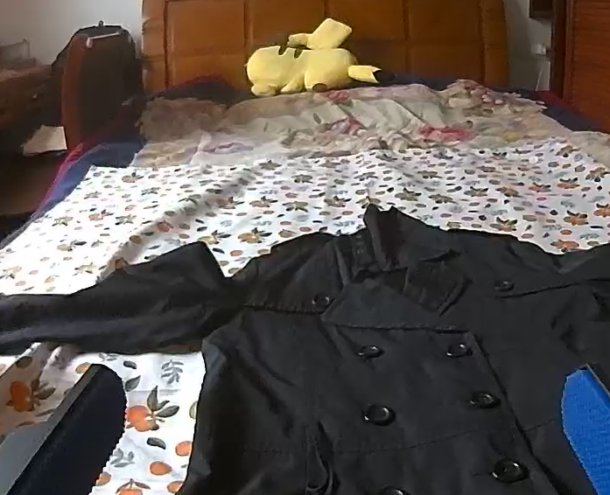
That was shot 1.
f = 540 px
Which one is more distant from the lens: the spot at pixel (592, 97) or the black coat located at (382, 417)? the spot at pixel (592, 97)
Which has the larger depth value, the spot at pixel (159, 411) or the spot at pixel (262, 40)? the spot at pixel (262, 40)
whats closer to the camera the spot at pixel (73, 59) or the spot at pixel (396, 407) the spot at pixel (396, 407)
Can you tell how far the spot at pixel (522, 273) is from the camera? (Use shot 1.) 67.5 cm
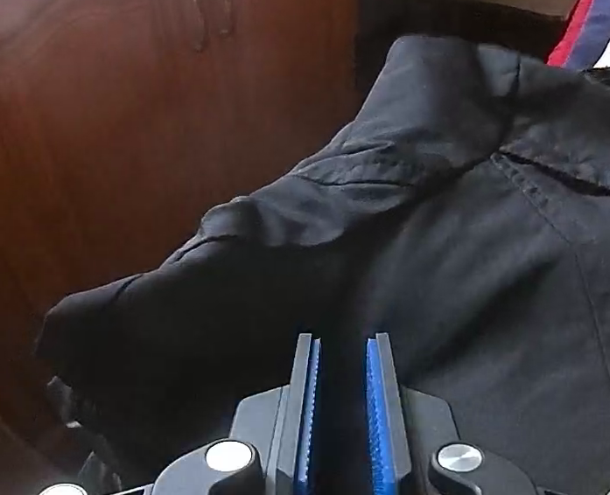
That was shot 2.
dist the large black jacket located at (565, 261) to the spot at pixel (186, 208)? 74.3 cm
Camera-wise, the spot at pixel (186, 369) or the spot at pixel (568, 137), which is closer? the spot at pixel (186, 369)
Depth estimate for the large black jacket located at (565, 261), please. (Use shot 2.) 13.3 cm
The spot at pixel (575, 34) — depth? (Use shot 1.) 164.4 cm
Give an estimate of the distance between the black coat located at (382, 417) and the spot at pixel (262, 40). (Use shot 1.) 184.3 cm
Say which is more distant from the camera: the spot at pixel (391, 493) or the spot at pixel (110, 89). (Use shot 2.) the spot at pixel (110, 89)
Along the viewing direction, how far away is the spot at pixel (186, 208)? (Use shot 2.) 82.8 cm
